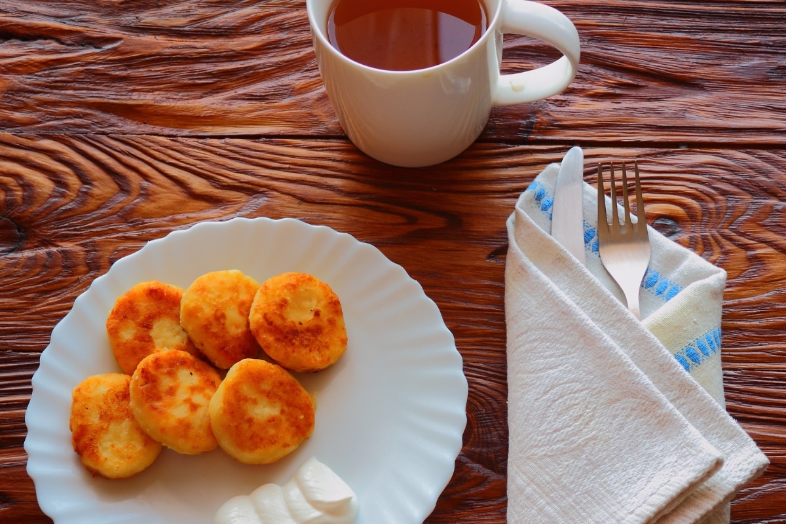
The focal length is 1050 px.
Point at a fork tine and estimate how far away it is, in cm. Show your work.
Position in the image: (639, 204)
Endpoints: (635, 160), (642, 236)
Span in the image = √((642 - 635)² + (236 - 160)²) = 76 px
Real span ≈ 4.0 cm
Distance from the camera = focal length × real span / span in the image = 1050 × 4.0 / 76 = 55.3 cm
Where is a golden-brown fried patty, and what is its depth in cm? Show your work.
Position in the image: (109, 428)
Endpoints: (87, 377), (128, 476)
Span in the image = √((128 - 87)² + (476 - 377)²) = 107 px
Real span ≈ 5.2 cm
Distance from the camera = focal length × real span / span in the image = 1050 × 5.2 / 107 = 51.0 cm
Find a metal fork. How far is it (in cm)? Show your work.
Position in the image: (622, 239)
Endpoints: (612, 164), (636, 318)
Span in the image = √((636 - 612)² + (318 - 164)²) = 156 px
Real span ≈ 8.2 cm
Distance from the camera = focal length × real span / span in the image = 1050 × 8.2 / 156 = 55.2 cm
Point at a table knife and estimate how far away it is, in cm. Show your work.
Position in the image: (570, 204)
Endpoints: (570, 148), (570, 253)
Span in the image = 253 - 148 = 105 px
Real span ≈ 5.6 cm
Distance from the camera = focal length × real span / span in the image = 1050 × 5.6 / 105 = 56.0 cm
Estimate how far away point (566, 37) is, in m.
0.524
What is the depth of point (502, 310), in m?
0.561
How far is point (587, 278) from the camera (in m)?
0.540
